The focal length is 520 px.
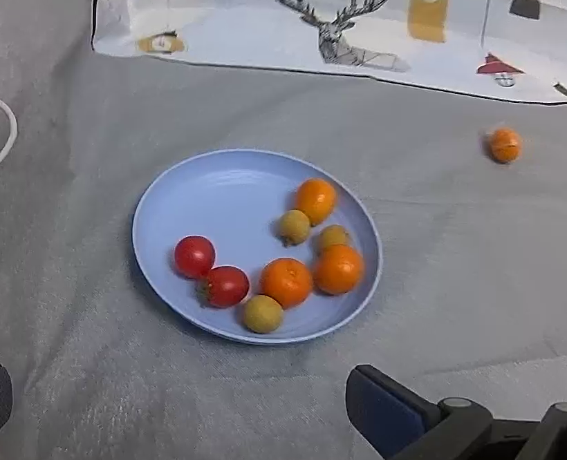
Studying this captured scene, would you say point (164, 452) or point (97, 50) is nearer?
point (164, 452)

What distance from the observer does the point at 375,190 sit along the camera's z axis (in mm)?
495

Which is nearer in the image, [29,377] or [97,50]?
[29,377]

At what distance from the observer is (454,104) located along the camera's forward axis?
622 mm

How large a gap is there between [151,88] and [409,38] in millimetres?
394

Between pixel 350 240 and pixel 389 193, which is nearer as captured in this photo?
pixel 350 240

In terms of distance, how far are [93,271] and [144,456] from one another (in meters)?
0.152

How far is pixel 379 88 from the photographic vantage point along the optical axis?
2.019 feet

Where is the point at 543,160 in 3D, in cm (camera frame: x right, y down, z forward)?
(32.6, -8.5, 57.7)

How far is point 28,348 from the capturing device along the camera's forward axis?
311 mm

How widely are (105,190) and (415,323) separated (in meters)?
0.287

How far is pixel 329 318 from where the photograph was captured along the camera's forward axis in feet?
1.235

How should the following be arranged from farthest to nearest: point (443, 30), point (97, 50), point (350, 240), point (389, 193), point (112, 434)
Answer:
point (443, 30) → point (97, 50) → point (389, 193) → point (350, 240) → point (112, 434)

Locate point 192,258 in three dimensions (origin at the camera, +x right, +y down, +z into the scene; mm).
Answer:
(-66, 21, 373)

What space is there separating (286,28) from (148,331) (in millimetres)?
492

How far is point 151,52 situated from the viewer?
1.933 feet

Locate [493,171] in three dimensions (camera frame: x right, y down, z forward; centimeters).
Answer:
(23.9, -6.5, 54.5)

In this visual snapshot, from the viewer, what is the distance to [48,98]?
377 mm

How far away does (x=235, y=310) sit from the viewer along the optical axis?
370mm

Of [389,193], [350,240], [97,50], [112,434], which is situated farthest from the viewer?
[97,50]

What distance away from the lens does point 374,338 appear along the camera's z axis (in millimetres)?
378

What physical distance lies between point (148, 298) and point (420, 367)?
0.688ft
